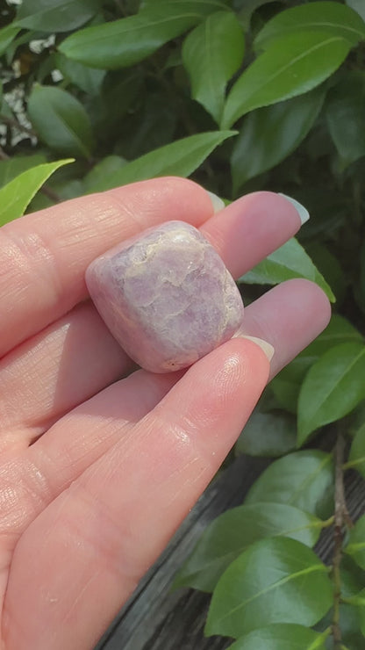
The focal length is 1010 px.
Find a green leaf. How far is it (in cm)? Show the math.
Pixel: (168, 161)
Endpoints: (92, 189), (234, 134)
Size in pixels = √((234 - 92)² + (189 - 134)²) = 152 px
Actual size ≈ 5.0 cm
Distance from the camera = focal length · actual size / size in pixels = 1010 · 5.0 / 152 = 33.2 cm
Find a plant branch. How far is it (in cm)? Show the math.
Pixel: (339, 538)
Endpoints: (335, 649), (339, 431)
Size in pixels = √((339 - 335)² + (649 - 431)²) = 218 px
Actual size ≈ 7.3 cm
Distance from the camera = focal length · actual size / size in pixels = 1010 · 7.3 / 218 = 33.8 cm
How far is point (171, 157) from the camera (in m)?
0.335
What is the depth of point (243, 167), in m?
0.343
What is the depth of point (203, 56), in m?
0.330
